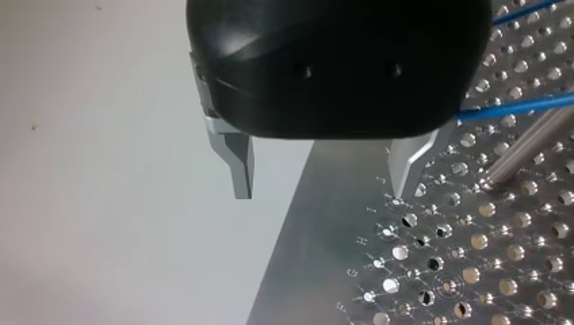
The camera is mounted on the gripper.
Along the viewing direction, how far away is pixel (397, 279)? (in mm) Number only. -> 239
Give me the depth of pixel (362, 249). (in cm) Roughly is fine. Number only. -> 25
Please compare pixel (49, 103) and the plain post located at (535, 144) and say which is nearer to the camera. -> plain post located at (535, 144)
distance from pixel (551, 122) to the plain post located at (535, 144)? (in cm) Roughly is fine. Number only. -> 2
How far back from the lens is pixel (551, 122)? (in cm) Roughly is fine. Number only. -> 17
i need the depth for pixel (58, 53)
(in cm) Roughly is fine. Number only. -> 114
